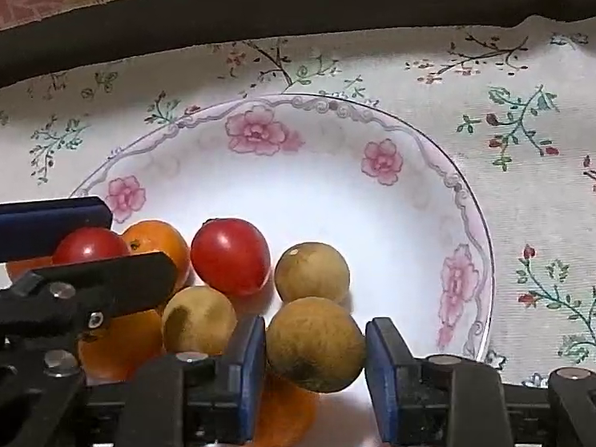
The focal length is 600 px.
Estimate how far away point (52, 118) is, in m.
0.349
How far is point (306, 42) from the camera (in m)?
0.310
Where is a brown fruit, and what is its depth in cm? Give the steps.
Pixel: (314, 338)
Endpoints: (293, 382), (340, 306)
Size in the image = sqrt((340 - 293)**2 + (382 - 306)**2) = 89 px
True size ~ 2.1 cm
Depth = focal length * true size / size in the image = 600 * 2.1 / 89 = 14.2 cm
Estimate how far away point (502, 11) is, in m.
0.272
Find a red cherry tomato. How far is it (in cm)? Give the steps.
Pixel: (230, 251)
Endpoints: (191, 257), (270, 257)
Size in the image = 270 - 191 = 79 px
True size ~ 2.8 cm
Depth = focal length * true size / size in the image = 600 * 2.8 / 79 = 21.3 cm
